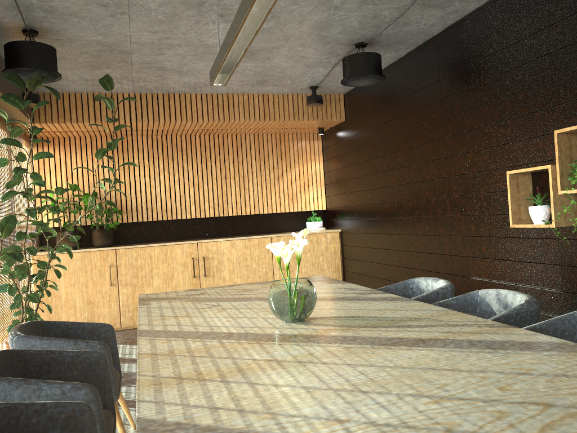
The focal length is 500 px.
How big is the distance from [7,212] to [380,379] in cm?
578

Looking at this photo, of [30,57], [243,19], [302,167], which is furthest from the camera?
[302,167]

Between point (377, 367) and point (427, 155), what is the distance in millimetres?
4377

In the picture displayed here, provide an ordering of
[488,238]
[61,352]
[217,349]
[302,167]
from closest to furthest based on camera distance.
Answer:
[217,349] < [61,352] < [488,238] < [302,167]

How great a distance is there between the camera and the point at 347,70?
5.67 meters

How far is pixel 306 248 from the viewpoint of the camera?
8.50 meters

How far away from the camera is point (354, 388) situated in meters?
1.77

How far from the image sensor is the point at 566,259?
411 centimetres

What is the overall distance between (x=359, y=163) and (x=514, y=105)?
3.38 m

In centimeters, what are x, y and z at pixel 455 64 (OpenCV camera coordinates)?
(178, -162, 534)

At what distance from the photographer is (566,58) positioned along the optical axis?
3.99 m

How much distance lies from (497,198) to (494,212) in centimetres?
14

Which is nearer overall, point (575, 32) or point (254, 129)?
point (575, 32)

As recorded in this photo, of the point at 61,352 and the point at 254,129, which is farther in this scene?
the point at 254,129

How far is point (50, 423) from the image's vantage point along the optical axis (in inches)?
80.6

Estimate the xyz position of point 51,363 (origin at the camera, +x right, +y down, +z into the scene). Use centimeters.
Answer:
(-135, 84, 286)

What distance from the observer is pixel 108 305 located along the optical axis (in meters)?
7.58

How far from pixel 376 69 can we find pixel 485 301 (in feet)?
10.0

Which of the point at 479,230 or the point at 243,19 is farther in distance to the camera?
the point at 479,230

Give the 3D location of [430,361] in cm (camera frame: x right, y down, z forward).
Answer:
(58, 59, 203)

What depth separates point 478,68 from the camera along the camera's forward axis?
4995 millimetres

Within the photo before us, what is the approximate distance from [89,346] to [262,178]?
600 cm

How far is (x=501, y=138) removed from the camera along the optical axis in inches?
187
